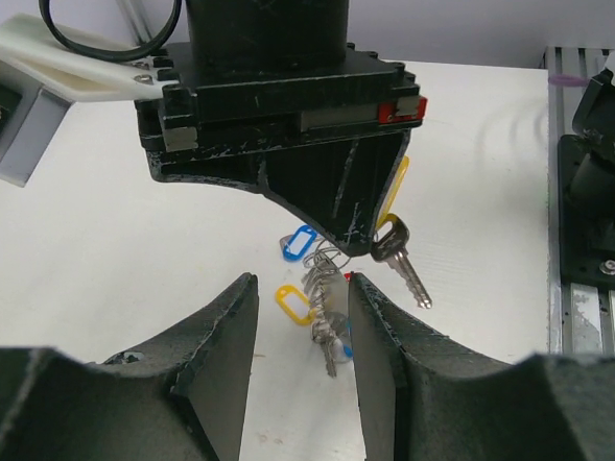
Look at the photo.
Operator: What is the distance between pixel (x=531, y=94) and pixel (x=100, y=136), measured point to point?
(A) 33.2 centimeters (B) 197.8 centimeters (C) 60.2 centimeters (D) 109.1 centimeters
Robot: C
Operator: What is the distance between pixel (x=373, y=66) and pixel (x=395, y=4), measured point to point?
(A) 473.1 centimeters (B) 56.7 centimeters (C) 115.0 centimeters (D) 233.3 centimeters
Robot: B
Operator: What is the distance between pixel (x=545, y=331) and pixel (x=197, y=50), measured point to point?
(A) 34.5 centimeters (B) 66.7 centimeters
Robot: A
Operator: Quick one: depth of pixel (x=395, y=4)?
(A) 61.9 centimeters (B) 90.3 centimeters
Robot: A
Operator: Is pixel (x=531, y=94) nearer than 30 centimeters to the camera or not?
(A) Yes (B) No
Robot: B
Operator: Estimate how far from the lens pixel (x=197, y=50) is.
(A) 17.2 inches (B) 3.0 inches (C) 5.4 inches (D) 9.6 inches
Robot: C
